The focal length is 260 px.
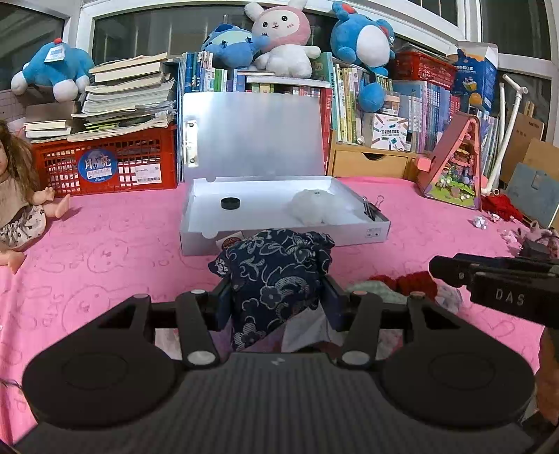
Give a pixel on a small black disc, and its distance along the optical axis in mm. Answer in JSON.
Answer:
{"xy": [231, 203], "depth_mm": 442}

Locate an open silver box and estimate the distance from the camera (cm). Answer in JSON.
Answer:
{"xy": [349, 234], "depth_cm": 35.3}

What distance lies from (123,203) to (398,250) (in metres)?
0.498

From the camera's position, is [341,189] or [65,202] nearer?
[65,202]

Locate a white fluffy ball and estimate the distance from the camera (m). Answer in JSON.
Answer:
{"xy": [314, 210], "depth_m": 0.407}

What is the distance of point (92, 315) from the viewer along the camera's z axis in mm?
200

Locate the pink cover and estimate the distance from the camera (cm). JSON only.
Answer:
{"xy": [105, 251], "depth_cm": 29.9}

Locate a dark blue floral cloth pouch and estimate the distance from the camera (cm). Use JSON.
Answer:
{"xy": [276, 276], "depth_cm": 12.8}

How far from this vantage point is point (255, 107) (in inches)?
20.91

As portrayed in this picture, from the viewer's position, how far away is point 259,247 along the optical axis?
0.143 m

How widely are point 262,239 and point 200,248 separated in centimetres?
18.5

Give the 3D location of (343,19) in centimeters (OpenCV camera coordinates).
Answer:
(17.6, -54.9, 54.2)

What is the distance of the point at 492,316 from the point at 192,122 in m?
0.602

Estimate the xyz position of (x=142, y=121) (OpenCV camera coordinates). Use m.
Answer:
(-0.266, -0.191, 0.430)

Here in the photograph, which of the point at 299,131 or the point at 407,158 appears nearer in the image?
the point at 299,131

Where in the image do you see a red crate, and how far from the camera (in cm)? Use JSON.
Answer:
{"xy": [105, 164], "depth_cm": 47.1}

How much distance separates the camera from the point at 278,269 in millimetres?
131

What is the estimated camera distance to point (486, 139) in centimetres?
66.5

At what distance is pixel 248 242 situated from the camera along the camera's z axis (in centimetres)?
14.8

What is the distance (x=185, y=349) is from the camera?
62 mm

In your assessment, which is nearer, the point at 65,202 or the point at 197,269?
the point at 197,269

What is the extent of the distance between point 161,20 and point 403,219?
900 millimetres

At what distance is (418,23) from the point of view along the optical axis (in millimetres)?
644
